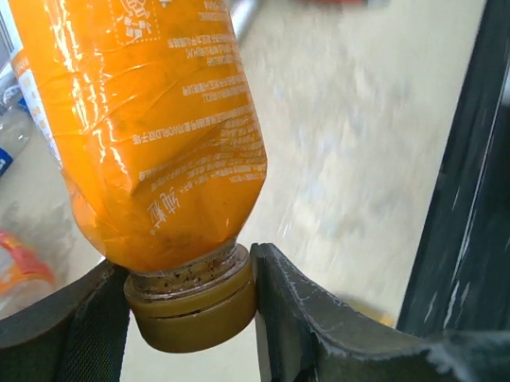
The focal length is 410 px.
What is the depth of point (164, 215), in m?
0.102
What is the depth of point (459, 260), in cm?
37.8
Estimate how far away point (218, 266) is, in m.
0.114
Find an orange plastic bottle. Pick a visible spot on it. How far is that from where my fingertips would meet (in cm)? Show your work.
Where the fingertips would meet: at (200, 249), depth ≈ 14.8 cm
Orange plastic bottle: at (136, 95), depth ≈ 9.6 cm
Ahead = object depth − fingertip depth = 9.6 − 14.8 = -5.2 cm
Right of the fingertips ≈ -1.3 cm
Down from the fingertips ≈ -4.5 cm
Total distance = √(ahead² + right² + down²) = √((-5.2)² + (-1.3)² + (-4.5)²) = 7.0 cm
